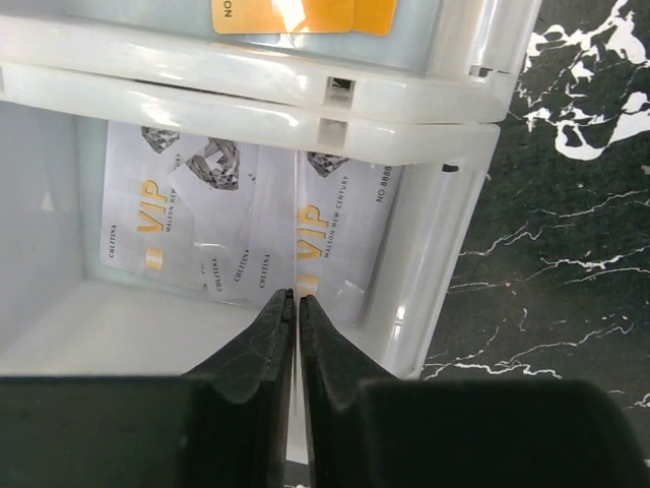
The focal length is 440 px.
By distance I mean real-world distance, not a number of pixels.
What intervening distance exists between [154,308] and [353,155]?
140 mm

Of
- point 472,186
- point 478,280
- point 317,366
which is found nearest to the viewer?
point 317,366

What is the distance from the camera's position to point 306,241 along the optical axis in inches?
7.79

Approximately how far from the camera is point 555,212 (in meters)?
0.197

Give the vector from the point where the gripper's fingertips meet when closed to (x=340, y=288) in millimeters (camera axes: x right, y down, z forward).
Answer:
(17, 2, 59)

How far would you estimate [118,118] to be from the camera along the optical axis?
110 millimetres

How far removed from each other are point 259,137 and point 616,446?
0.318 ft

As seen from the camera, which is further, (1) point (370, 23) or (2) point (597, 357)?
(2) point (597, 357)

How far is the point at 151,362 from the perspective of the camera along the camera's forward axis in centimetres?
17.4

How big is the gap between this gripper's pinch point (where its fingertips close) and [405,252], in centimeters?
4.4

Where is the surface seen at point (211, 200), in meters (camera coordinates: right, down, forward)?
(-0.051, -0.019, 0.194)

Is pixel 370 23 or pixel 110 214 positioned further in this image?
pixel 110 214

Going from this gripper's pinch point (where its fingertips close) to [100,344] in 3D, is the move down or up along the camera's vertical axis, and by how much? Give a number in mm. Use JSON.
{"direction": "down", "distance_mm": 23}

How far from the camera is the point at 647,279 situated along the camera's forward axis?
20.7 cm

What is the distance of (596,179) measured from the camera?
19.0 cm

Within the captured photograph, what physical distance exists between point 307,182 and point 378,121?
0.265 ft

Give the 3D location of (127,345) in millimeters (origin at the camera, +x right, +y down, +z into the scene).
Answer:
(-84, 43, 180)

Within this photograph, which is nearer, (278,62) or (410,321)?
(278,62)

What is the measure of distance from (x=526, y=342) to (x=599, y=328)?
0.034 meters

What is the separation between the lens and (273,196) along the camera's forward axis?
190mm

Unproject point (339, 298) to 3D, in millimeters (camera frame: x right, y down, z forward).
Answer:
(7, 26, 210)

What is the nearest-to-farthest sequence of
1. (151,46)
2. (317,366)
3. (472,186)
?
(317,366), (151,46), (472,186)

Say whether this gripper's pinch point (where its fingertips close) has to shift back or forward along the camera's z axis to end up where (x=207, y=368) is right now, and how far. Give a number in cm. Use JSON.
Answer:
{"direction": "back", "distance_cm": 6.8}

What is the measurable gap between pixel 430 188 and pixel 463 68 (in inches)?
1.48

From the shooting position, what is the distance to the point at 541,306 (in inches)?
8.50

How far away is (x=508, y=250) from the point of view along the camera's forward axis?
8.07 inches

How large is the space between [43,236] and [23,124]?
4.7cm
